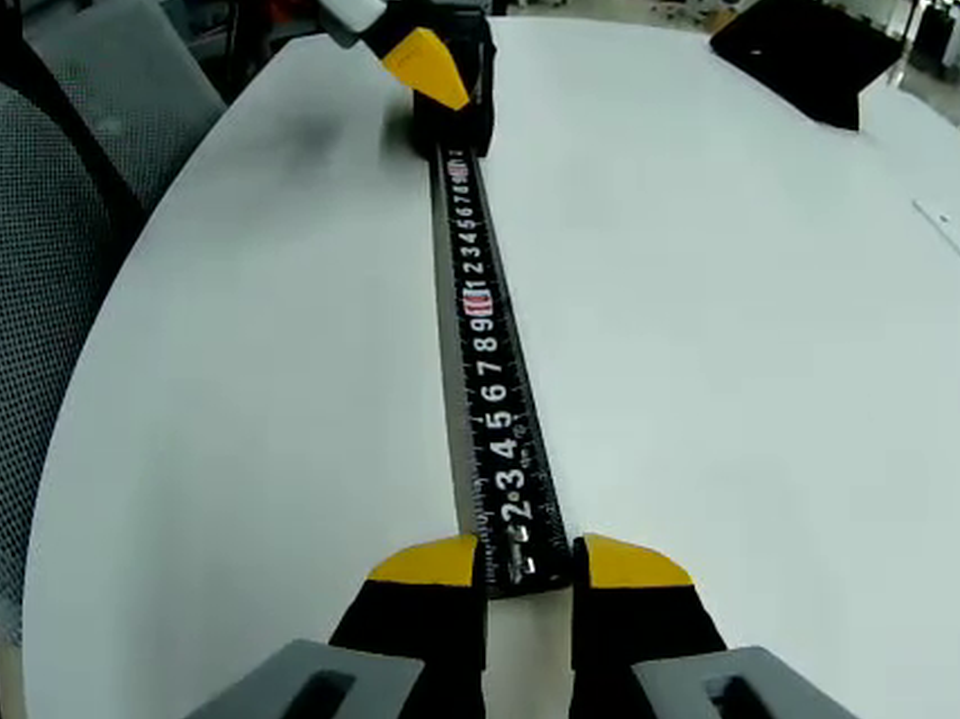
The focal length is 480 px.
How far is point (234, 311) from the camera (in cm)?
17.9
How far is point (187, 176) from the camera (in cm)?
25.4
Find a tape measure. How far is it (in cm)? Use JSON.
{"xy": [497, 448], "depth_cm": 13.5}
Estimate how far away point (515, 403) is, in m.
0.15
